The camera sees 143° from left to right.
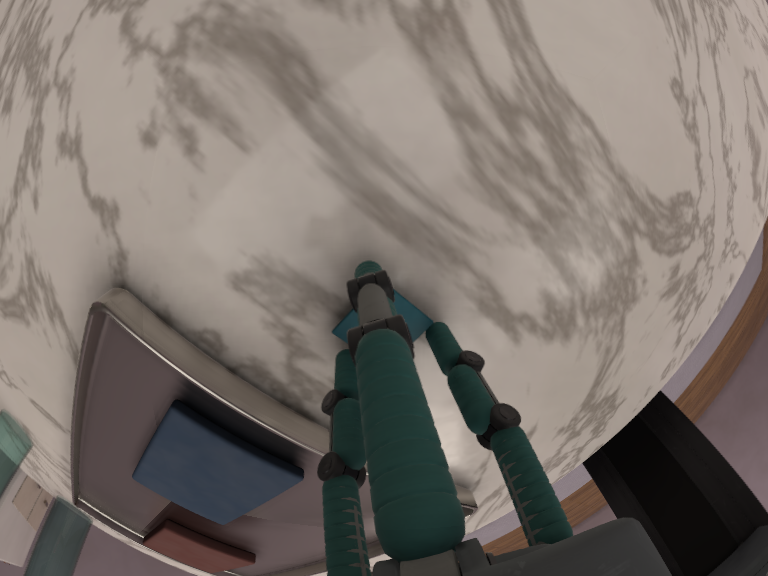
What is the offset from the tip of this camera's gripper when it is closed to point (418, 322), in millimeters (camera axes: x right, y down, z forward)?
(19, -6, 12)

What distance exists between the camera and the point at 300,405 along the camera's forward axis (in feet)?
0.711

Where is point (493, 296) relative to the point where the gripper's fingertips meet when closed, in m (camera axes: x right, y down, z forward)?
(0.071, -0.021, 0.024)

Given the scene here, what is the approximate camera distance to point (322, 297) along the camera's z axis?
0.183 m

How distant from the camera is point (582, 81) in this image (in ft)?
0.467

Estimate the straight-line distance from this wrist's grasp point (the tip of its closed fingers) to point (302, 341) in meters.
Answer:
0.059

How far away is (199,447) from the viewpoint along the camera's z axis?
0.200 m

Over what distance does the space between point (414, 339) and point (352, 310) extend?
44mm

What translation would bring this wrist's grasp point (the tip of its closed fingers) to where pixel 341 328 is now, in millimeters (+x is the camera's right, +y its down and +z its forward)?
(-27, -3, 7)

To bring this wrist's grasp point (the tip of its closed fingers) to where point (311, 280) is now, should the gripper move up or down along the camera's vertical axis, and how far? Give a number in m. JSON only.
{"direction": "up", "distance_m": 0.031}

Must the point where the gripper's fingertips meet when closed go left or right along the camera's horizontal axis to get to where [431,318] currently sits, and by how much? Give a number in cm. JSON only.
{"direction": "right", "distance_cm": 2.9}

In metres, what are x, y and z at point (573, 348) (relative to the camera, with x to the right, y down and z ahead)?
(0.166, 0.053, 0.231)

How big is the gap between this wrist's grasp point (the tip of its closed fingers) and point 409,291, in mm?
32

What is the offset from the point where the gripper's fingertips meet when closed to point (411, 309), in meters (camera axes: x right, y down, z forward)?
(0.014, -0.014, 0.008)

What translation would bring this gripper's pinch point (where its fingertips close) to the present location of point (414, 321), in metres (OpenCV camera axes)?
(0.016, -0.007, 0.011)

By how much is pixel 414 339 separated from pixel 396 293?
1.36 inches

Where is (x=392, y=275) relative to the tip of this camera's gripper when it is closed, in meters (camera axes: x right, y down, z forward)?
(0.003, -0.034, 0.009)

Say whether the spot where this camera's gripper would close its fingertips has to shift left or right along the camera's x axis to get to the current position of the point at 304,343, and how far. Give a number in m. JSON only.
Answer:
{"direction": "left", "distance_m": 0.054}

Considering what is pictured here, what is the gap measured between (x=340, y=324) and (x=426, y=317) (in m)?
0.052

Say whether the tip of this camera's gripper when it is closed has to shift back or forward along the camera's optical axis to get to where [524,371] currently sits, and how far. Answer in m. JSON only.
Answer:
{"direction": "forward", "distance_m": 0.058}
